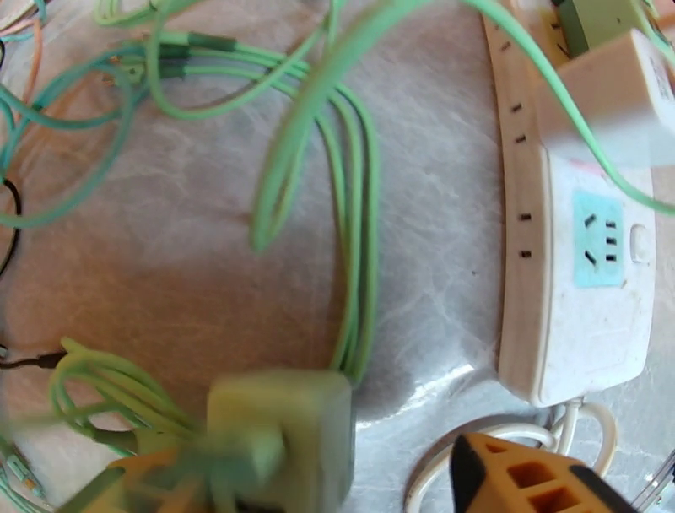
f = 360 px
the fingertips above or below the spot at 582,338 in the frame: below
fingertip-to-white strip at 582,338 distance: 8.9 cm
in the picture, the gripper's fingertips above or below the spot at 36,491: above
